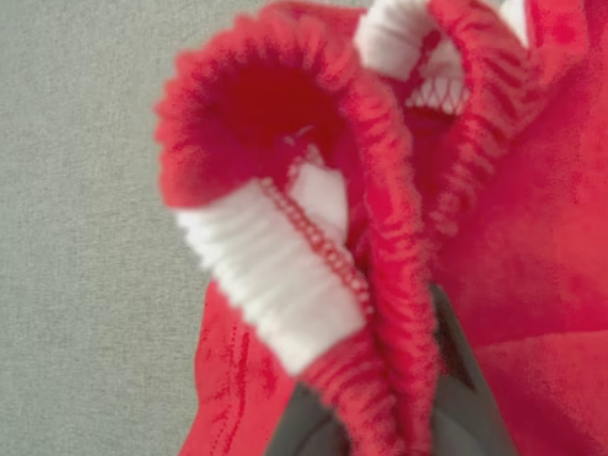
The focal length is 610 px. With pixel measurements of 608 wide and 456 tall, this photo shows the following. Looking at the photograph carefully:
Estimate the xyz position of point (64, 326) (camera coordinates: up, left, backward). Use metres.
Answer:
(-0.051, 0.123, -0.325)

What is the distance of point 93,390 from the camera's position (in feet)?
0.997

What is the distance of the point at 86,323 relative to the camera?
0.313 m

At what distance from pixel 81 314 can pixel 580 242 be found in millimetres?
259

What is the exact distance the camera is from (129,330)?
0.955 feet

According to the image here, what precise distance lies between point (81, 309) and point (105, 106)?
107 millimetres

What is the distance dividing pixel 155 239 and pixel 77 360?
8.1 centimetres

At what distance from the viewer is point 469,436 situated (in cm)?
6.8

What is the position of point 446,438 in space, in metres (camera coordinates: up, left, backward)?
(-0.025, -0.017, -0.069)

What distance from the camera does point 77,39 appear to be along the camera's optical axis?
1.197 ft

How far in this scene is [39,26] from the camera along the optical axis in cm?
39.9

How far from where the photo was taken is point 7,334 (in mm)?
359

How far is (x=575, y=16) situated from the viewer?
0.122m

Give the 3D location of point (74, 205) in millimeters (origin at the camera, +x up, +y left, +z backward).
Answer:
(11, 120, -334)

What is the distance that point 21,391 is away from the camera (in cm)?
34.5
